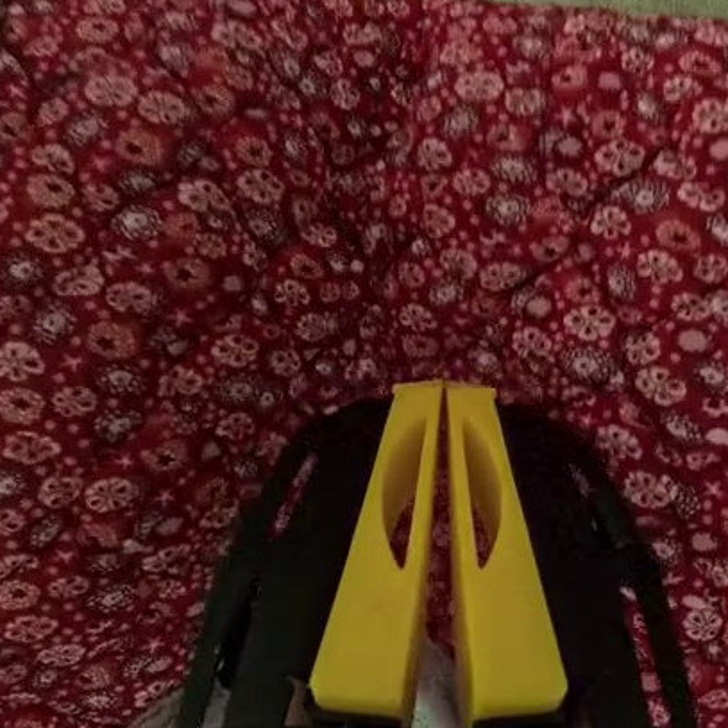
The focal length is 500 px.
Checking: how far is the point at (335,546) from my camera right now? It's roughly 7.9 centimeters from the lens.
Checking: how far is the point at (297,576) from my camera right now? It's roughly 7.4 centimeters from the lens.
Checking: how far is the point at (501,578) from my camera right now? It's roughly 7.1 centimeters from the lens.
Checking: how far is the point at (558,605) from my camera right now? It's roughly 6.5 centimeters from the lens.
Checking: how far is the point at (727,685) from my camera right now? It's roughly 11.9 centimeters from the lens.
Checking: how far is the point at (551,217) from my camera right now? It's roughly 15.3 centimeters from the lens.
